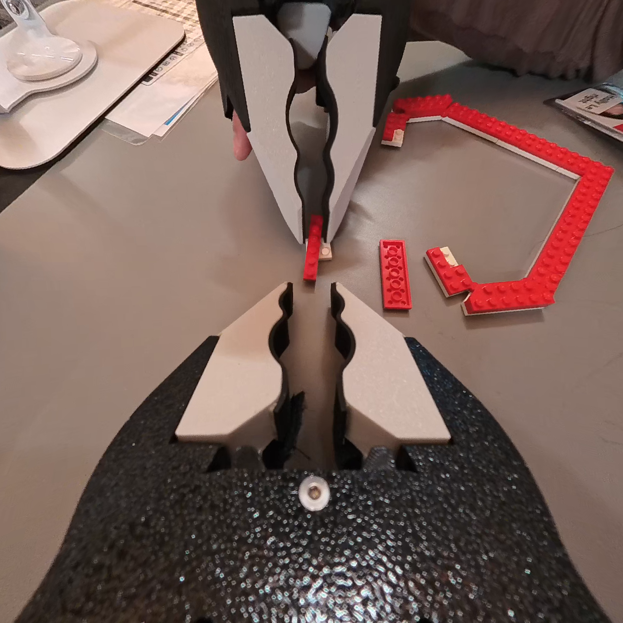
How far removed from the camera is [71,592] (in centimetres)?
4.1

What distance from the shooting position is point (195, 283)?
16.6 centimetres

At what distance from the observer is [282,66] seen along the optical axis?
120 millimetres

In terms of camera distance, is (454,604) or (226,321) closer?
(454,604)

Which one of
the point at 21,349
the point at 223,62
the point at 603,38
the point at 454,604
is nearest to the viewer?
the point at 454,604

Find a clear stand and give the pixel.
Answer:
(43, 57)

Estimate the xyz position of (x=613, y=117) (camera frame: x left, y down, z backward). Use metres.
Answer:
(-0.240, -0.154, -0.208)

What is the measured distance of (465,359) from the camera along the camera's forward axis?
0.148 meters

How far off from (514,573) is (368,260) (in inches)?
5.96

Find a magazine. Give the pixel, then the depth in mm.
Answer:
(593, 107), 217 mm

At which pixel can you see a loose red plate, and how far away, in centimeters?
(396, 274), 16.6 centimeters

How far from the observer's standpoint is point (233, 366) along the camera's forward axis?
0.082 metres

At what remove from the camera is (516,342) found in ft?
0.499

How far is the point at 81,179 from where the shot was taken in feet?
0.649

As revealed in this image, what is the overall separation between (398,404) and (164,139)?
0.262 metres

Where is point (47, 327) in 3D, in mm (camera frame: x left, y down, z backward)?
(156, 10, -155)

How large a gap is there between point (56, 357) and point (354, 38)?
224 mm

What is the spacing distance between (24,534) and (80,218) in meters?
0.182

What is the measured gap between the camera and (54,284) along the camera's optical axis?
6.51 inches
